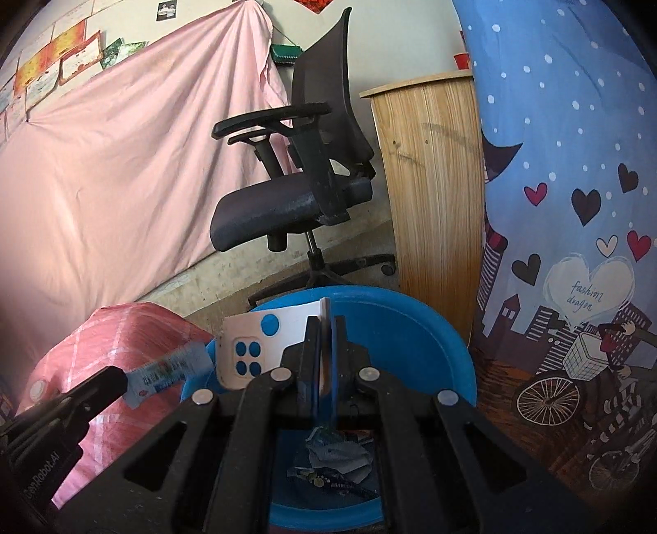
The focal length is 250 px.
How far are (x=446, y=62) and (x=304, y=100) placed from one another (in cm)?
150.3

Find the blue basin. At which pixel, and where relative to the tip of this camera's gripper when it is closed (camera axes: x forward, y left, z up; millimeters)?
[410, 328], offset (131, -93, -36)

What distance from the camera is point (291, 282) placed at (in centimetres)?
95.3

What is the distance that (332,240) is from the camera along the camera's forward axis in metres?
1.42

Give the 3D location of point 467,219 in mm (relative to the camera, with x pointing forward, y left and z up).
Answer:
(436, -283, 85)

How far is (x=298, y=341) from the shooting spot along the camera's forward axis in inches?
5.06

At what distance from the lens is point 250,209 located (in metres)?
0.59

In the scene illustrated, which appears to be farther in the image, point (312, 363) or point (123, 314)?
point (123, 314)

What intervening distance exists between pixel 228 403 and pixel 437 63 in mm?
2140

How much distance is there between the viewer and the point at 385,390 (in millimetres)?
69

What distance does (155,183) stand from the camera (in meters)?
0.88

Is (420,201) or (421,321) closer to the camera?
(421,321)

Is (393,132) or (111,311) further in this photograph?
(393,132)

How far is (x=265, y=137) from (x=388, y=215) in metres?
0.91

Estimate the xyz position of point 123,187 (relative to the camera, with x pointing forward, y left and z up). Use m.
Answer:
(0.810, 0.882, 0.326)

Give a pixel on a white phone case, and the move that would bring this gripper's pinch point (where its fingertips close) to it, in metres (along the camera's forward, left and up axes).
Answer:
(263,344), offset (0.008, 0.036, -0.011)

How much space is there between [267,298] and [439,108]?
0.96m

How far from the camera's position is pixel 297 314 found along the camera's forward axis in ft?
0.43

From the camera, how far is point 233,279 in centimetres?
124.4
